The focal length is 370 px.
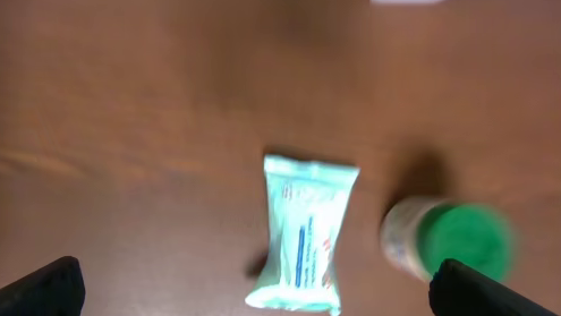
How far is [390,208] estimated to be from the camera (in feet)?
1.16

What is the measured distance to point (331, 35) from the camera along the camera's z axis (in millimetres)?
352

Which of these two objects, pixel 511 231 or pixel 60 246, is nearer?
pixel 60 246

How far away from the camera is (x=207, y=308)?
326 mm

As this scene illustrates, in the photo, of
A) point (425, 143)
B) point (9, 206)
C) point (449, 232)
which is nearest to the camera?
point (449, 232)

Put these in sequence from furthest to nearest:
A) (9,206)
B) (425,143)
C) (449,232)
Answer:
(425,143) > (9,206) > (449,232)

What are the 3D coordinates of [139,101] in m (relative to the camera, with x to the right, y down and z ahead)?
(-0.127, -0.051, 0.323)

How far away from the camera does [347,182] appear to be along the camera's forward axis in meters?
0.34

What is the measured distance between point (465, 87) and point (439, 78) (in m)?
0.03

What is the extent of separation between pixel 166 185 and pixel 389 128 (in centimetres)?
21.4

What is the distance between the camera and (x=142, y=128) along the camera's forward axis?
322 millimetres

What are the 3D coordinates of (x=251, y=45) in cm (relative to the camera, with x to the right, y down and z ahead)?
(-2.8, -10.5, 34.0)

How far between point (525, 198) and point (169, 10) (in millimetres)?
383

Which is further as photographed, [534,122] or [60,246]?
[534,122]

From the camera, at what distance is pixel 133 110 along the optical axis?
1.054 ft

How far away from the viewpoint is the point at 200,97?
331 mm

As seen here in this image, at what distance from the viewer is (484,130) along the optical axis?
1.207ft

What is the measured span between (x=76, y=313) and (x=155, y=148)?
0.24 metres

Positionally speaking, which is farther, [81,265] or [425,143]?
[425,143]

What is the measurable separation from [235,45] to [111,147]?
0.14 meters

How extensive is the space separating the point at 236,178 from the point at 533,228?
0.29 m

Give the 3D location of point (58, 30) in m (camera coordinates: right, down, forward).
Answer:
(-0.200, -0.115, 0.314)

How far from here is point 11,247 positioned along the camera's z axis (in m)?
0.30
